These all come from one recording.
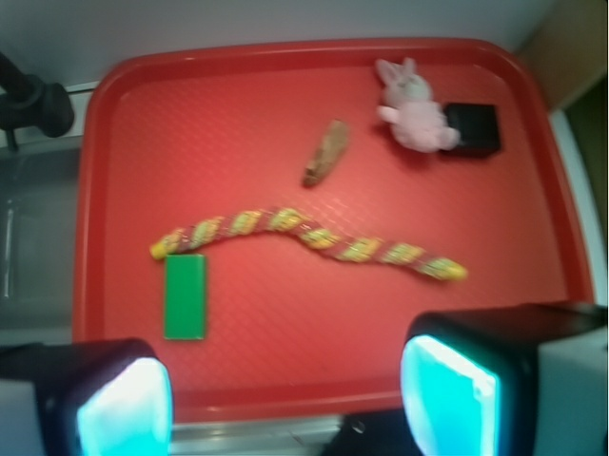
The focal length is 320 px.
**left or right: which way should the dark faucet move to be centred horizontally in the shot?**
right

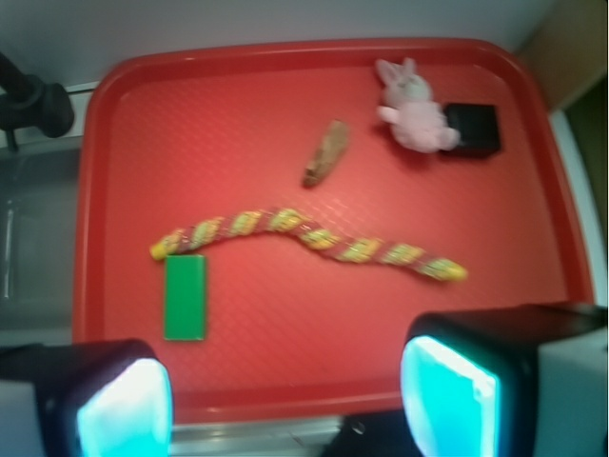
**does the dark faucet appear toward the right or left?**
left

